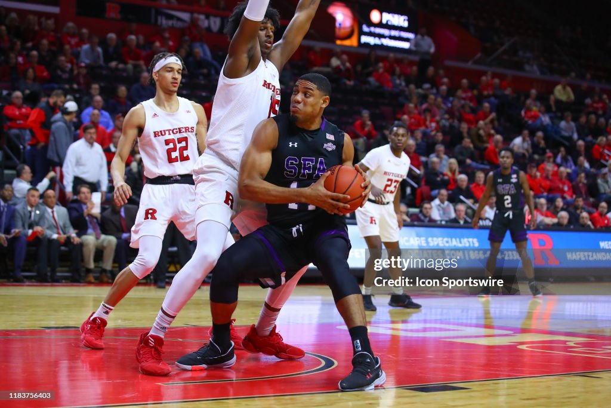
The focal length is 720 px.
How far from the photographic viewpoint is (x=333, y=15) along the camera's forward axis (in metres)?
23.4

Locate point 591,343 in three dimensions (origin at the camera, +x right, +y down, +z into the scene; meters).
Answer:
(2.39, 1.17, 6.08)

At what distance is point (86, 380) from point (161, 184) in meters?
1.97

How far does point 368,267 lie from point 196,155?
155 inches

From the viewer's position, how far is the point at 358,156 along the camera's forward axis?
15109 millimetres

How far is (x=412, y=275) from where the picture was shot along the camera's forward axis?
39.8ft

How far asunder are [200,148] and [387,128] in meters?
11.8

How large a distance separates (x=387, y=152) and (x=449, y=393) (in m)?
5.36

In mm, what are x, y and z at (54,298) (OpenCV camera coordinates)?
(-3073, 1155, 8875)

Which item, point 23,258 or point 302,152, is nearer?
point 302,152

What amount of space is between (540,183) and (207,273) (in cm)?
1453

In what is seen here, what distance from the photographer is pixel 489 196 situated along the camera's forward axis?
1193 centimetres

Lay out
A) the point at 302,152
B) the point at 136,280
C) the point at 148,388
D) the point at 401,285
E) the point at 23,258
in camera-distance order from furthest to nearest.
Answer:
the point at 23,258, the point at 401,285, the point at 136,280, the point at 302,152, the point at 148,388

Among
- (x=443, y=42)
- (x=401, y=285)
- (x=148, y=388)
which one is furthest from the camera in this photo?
(x=443, y=42)

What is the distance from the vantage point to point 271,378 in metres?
4.12

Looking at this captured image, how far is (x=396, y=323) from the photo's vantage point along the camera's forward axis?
7.34 meters

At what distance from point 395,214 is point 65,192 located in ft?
19.2

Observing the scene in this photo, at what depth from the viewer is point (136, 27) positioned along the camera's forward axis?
19.5 meters

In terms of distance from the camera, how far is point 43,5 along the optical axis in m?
18.5

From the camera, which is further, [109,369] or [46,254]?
[46,254]

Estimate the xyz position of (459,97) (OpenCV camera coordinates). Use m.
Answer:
(4.60, -3.17, 21.59)

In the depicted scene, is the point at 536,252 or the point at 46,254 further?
the point at 536,252

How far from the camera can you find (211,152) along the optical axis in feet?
15.6
